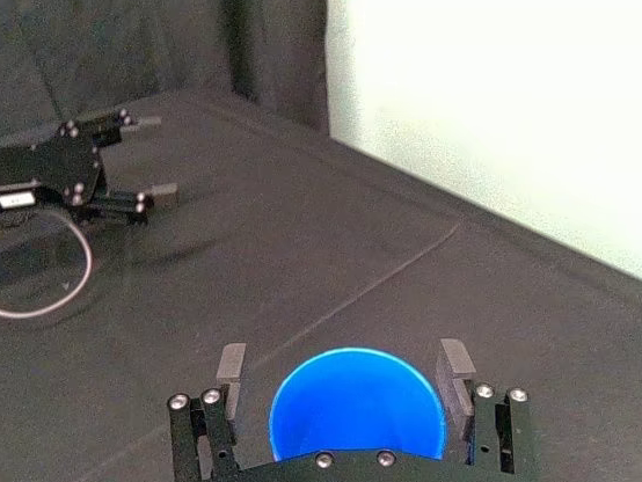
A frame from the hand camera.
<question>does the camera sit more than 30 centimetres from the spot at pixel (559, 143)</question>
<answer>Yes</answer>
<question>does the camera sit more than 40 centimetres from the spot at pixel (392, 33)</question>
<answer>Yes</answer>
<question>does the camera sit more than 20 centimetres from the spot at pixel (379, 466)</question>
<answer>No</answer>
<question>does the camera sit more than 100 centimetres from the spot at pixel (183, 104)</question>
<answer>No</answer>
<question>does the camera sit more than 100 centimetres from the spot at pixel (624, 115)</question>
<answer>No</answer>
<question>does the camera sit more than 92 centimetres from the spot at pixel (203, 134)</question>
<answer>No</answer>
